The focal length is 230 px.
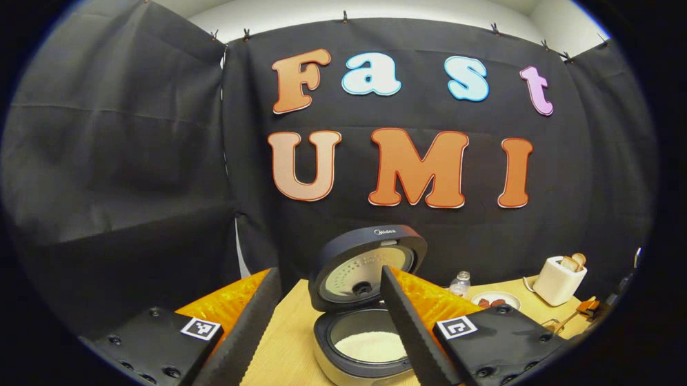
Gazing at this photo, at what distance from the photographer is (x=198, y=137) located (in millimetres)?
743

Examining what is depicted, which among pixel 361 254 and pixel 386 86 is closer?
pixel 361 254

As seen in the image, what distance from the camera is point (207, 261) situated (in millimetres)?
761

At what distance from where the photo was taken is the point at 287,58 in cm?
78.6

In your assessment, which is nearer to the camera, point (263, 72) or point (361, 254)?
point (361, 254)

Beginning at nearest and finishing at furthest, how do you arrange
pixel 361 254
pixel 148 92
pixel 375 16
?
pixel 361 254, pixel 148 92, pixel 375 16

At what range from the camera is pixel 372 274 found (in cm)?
39.9

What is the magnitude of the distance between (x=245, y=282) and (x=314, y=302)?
31.3 cm

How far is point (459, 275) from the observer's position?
0.54 metres

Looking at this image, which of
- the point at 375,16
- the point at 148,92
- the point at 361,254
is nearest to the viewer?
the point at 361,254

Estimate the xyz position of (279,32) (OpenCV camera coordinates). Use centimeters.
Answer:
(-29.9, -88.6, 76.9)

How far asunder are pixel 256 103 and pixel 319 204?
23.08 inches

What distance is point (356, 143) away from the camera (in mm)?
783

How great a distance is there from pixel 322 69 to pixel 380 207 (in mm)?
670

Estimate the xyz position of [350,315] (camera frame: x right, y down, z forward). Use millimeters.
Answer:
(21, 296, 402)

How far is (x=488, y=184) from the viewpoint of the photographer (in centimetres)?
71.4

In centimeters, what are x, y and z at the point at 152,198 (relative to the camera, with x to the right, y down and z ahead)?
(-62.2, 3.8, 52.4)

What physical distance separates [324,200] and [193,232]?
1.777 ft

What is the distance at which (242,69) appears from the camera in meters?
0.84

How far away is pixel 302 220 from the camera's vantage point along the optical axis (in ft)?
2.91

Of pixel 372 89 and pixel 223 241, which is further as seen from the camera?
pixel 223 241

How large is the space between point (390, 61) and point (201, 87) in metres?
0.83

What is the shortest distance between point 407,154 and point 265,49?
2.809 ft
